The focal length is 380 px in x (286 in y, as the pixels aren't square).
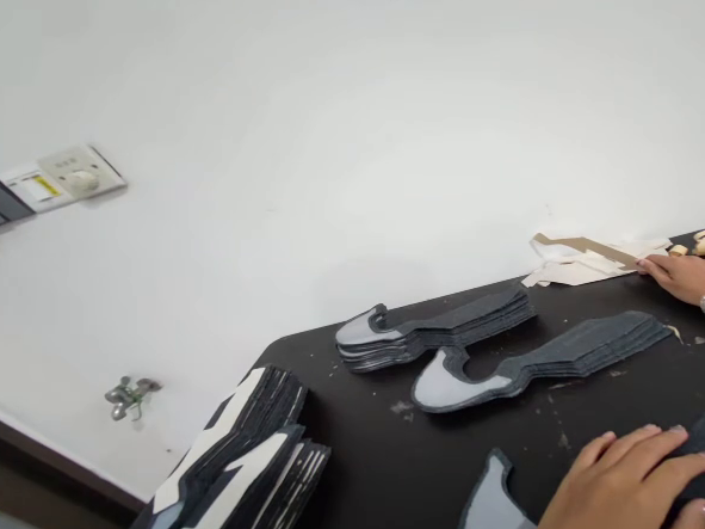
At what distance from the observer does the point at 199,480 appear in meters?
0.431

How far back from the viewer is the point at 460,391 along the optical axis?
1.356 feet

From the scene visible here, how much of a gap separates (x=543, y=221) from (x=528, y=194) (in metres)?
0.066

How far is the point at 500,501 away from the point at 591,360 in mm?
194

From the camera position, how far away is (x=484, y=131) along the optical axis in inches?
22.31

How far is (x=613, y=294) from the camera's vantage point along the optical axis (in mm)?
485

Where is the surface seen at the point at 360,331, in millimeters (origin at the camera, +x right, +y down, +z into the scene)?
(19, 134, 605)

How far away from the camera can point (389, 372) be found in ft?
1.860

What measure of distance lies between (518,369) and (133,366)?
0.939 meters

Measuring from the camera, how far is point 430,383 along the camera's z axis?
445 mm

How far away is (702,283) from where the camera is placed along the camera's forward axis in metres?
0.371

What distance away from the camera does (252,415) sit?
49.0cm

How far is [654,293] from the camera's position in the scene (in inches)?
17.61

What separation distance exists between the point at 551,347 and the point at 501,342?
0.324 ft

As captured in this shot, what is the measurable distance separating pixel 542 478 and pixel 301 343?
517mm

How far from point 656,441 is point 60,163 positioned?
0.872m

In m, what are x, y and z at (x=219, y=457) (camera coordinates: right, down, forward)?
(-0.127, 0.260, 0.451)

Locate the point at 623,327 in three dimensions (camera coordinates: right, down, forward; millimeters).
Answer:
(311, 99, 385)
